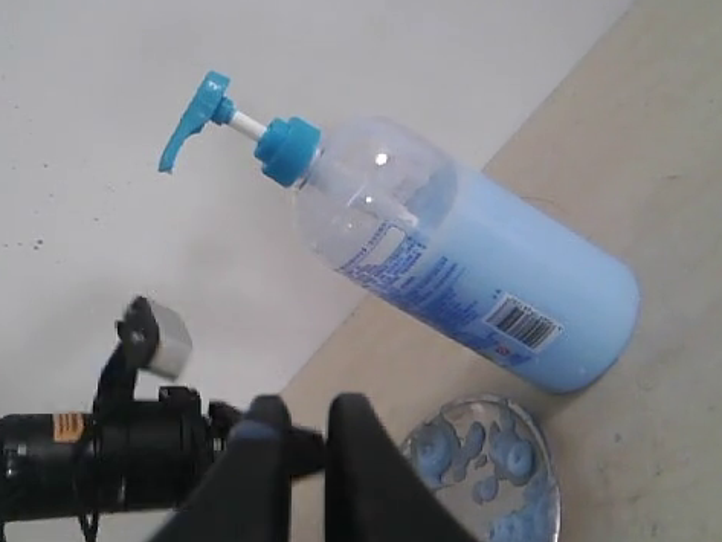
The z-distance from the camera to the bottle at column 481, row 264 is 38.5 centimeters.
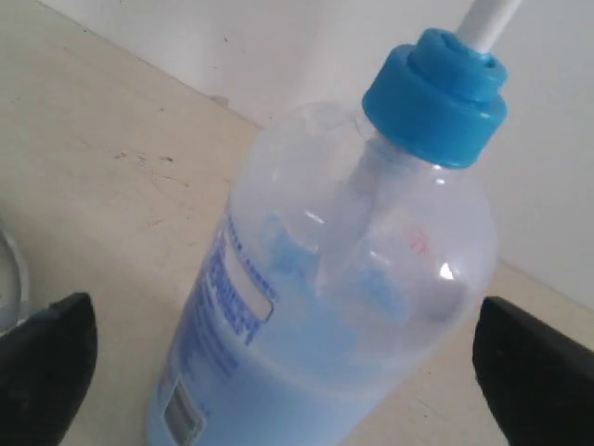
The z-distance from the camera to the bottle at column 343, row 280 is 11.6 centimeters.
